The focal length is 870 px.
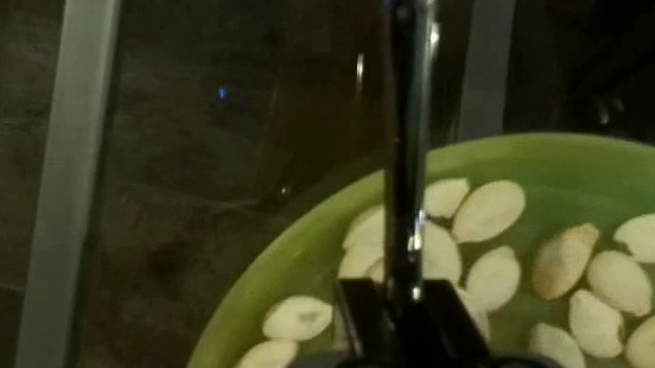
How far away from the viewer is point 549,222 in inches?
8.88

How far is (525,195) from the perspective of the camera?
0.22 metres

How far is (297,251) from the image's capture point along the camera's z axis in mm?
217

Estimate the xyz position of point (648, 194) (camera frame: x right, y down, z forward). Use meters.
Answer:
(0.078, 0.003, 0.222)

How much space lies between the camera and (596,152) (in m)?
0.21

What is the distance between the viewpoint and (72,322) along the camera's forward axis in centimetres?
25.1

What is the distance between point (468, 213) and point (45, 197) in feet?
0.39

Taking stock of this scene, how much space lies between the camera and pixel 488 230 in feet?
0.73

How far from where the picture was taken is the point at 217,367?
22.0cm

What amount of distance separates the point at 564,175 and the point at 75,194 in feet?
0.43

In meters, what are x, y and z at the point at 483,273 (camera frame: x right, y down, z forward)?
(0.039, 0.023, 0.223)

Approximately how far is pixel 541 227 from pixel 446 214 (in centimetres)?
2.4

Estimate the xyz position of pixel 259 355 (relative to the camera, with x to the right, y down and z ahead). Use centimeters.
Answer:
(-1.8, 4.5, 22.3)

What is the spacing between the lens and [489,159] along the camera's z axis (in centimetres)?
21.8

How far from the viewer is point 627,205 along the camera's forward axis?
22.5cm
